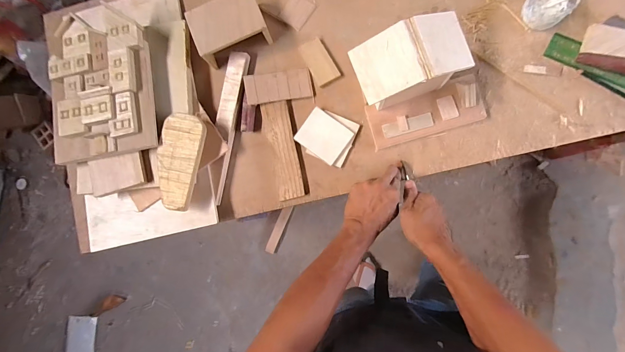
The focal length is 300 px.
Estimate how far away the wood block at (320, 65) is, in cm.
56.9
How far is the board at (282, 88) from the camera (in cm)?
56.9
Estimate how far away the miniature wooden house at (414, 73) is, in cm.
47.0
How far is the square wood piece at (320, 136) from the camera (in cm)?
55.6
